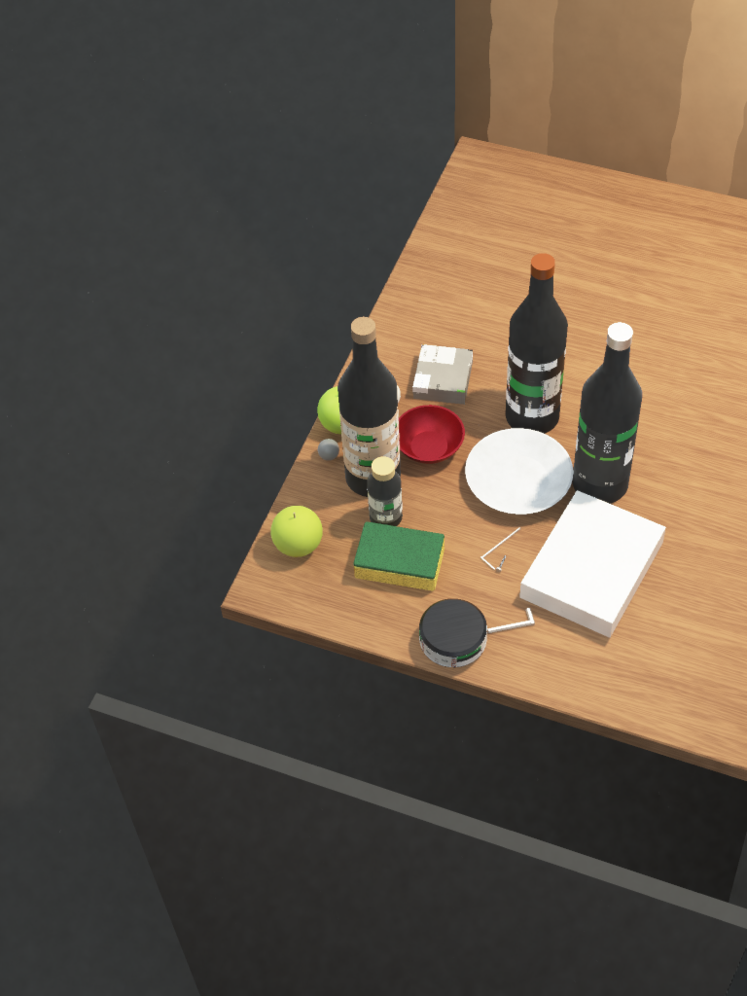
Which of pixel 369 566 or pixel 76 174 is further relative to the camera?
pixel 76 174

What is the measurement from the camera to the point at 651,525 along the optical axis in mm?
2017

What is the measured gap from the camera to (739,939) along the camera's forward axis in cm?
155.7

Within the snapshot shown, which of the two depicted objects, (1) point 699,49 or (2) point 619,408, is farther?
(1) point 699,49

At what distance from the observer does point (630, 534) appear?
2.010 meters

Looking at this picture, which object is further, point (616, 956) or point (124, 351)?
point (124, 351)

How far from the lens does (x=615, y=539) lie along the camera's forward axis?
200.7cm

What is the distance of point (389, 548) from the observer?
2.015 metres

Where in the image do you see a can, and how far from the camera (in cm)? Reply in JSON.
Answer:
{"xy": [452, 632], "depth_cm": 193.5}

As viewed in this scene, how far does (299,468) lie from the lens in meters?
2.141

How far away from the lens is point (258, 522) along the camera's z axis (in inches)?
127.86

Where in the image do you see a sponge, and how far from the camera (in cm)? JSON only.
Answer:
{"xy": [399, 555], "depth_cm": 200.7}

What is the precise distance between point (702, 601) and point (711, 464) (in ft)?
0.732

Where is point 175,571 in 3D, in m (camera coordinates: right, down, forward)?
(-0.406, 0.150, 3.184)

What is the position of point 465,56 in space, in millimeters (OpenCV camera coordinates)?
(142, -681, 2400)

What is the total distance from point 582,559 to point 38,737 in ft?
4.556

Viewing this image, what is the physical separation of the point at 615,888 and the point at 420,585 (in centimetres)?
55.0

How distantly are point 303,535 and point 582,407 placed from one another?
39.2 cm

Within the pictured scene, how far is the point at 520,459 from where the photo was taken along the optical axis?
2.130 m
